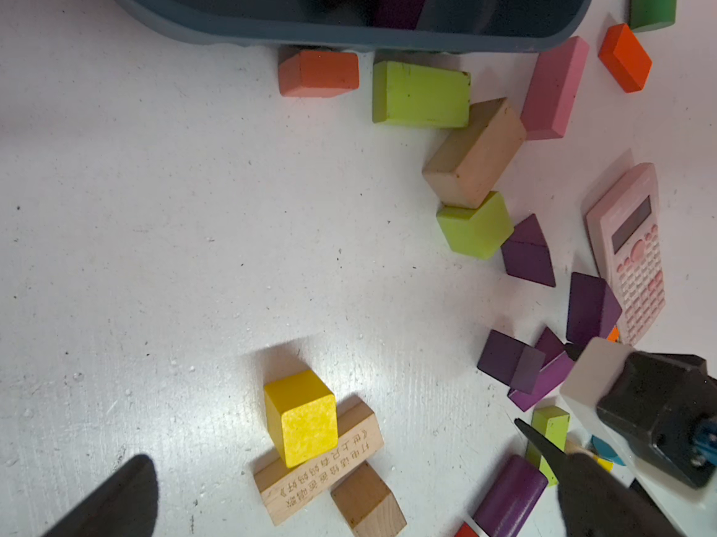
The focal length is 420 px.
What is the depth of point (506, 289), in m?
0.31
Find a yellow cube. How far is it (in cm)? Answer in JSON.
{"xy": [299, 401], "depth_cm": 20.8}
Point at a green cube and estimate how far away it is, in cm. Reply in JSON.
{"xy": [477, 231], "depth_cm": 24.6}
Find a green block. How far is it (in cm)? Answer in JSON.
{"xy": [419, 94], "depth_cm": 22.8}
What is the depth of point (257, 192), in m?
0.21
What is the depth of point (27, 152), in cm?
16.0
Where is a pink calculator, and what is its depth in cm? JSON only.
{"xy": [621, 218], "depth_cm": 34.1}
